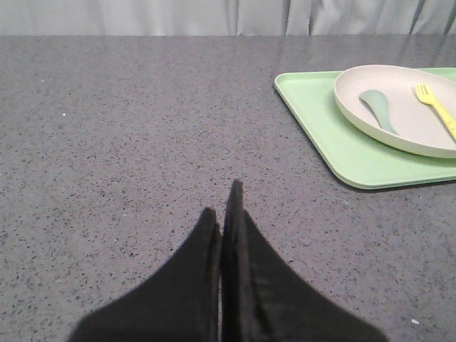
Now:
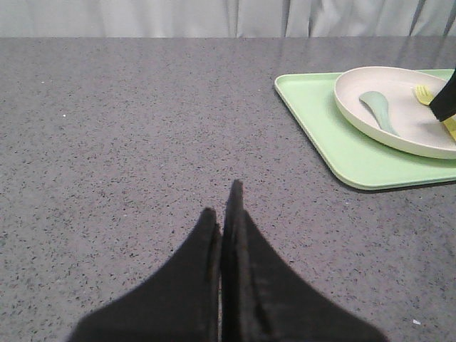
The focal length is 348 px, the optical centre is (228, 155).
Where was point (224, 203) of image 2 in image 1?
[224, 202]
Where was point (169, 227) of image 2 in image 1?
[168, 227]
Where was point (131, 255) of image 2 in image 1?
[131, 254]
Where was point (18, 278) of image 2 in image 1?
[18, 277]
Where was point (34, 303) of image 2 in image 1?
[34, 302]
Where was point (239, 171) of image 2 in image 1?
[239, 170]
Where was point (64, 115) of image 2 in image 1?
[64, 114]
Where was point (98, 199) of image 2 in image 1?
[98, 198]
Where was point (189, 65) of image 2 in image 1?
[189, 63]
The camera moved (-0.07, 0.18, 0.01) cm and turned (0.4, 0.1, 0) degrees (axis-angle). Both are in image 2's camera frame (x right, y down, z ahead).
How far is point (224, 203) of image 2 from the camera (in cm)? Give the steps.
Match in image 1: (224, 202)
Lens distortion: small
With the camera's turn undone = (224, 202) rotated by (-0.4, -0.1, 0) degrees = (223, 204)
Parallax in x = 223 − 224 = -1 px, too small to triangulate
Depth ≈ 35.0 cm
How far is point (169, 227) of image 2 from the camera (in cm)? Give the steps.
Match in image 1: (168, 227)
Lens distortion: small
With the camera's turn undone = (168, 227) rotated by (-0.4, -0.1, 0) degrees = (167, 230)
Parallax in y = 230 − 227 = 3 px, too small to triangulate
Depth ≈ 32.1 cm
